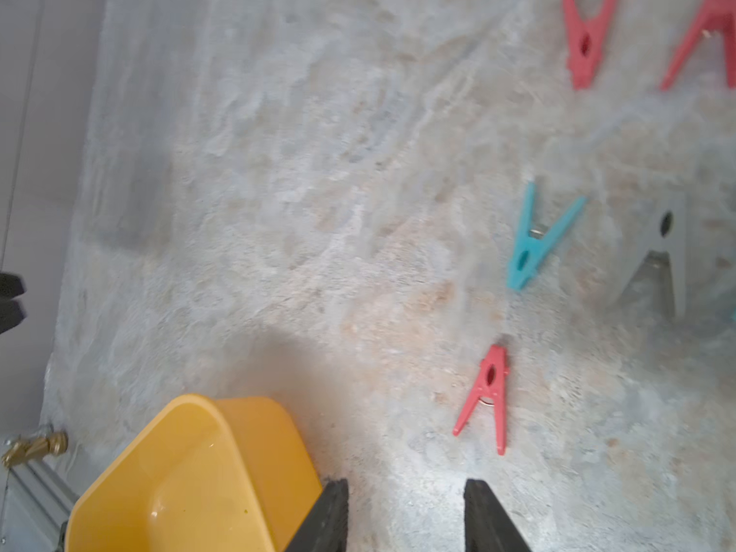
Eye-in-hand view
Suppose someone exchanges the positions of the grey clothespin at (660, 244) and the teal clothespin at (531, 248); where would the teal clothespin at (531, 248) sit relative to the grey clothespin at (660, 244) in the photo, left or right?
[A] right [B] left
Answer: A
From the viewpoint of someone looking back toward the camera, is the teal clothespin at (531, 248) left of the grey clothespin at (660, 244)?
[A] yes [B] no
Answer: B
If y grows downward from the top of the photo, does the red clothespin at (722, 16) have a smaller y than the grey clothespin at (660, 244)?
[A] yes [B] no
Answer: A
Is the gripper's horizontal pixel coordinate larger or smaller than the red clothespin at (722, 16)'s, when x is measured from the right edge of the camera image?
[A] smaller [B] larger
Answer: B
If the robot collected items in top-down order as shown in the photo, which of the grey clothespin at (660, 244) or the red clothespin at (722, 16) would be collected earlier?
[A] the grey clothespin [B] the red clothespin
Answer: B
